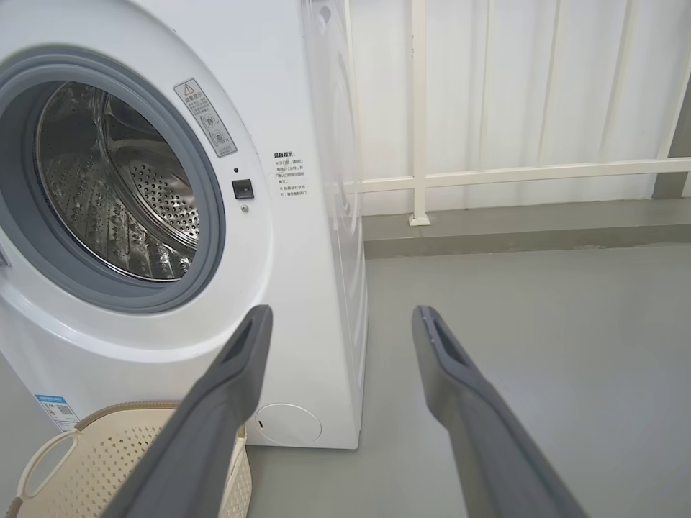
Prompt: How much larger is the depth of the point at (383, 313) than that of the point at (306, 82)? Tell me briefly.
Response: By about 23.6 inches.

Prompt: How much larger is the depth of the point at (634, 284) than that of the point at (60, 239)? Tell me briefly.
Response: By about 16.6 inches.

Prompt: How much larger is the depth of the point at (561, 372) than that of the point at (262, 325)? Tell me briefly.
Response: By about 23.6 inches.

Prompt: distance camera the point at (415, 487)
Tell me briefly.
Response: Looks like 20.7 inches.

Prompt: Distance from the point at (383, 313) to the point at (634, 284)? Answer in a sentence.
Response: The distance is about 25.3 inches.

